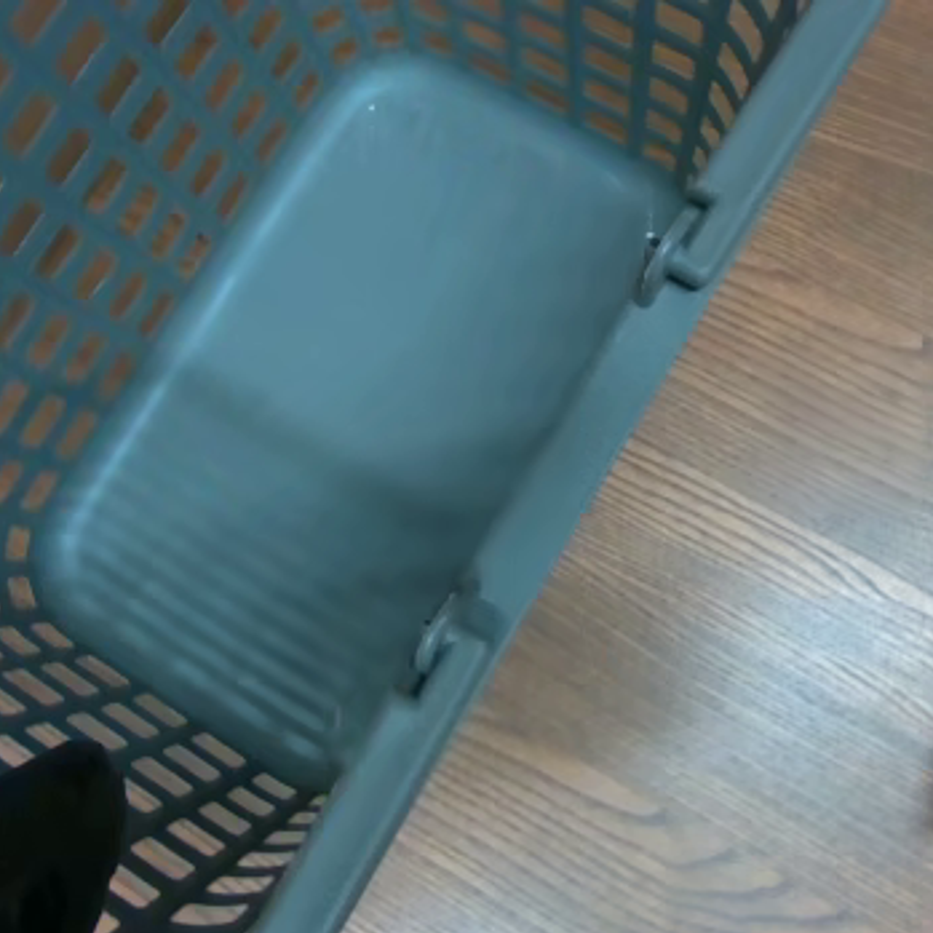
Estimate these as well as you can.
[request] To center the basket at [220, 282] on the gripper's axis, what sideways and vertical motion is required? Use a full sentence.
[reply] It's 19.9 centimeters to the left and 3.6 centimeters down in the gripper's frame.
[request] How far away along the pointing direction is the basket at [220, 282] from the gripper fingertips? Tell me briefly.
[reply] Around 40.0 centimeters forward.
